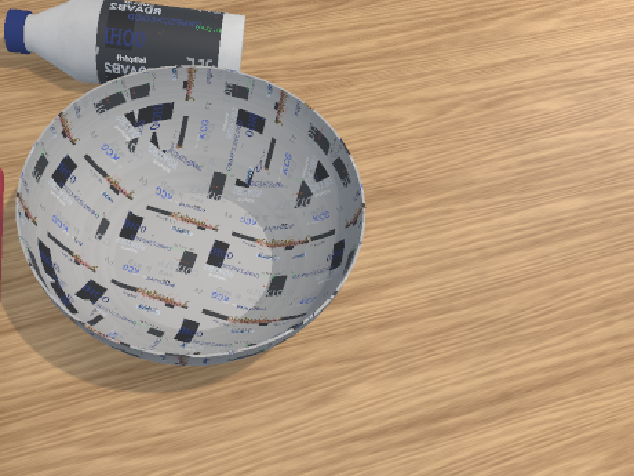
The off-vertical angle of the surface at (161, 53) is 40 deg.
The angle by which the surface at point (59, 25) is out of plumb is 52 deg.
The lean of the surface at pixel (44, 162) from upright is 13 deg.
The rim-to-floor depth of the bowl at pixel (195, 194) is 7.4 cm.
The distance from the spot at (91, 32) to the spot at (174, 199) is 12.6 cm.
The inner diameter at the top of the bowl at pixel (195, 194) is 19.2 cm.
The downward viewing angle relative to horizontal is 58 deg.
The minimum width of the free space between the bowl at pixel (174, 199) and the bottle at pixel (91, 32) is 3.6 cm.
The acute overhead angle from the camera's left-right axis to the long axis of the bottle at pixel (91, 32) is 2 deg.
